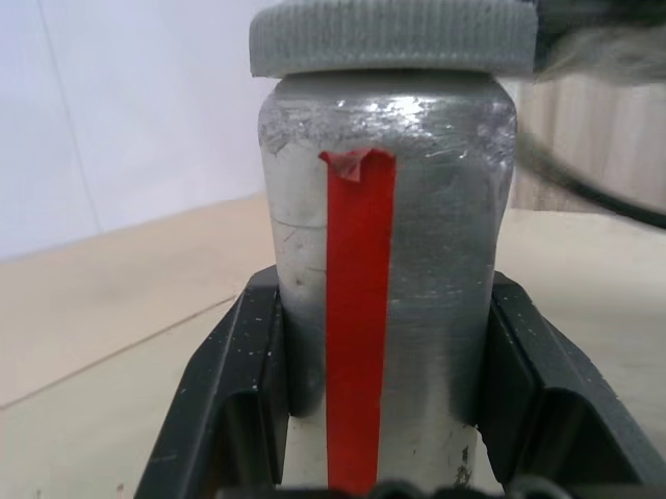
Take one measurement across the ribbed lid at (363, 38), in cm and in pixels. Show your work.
True size ≈ 4.3 cm
Endpoints: (250, 38), (535, 38)
Apparent size = 535 - 250 = 285 px
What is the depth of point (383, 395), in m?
0.068
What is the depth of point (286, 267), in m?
0.069
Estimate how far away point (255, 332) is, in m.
0.067
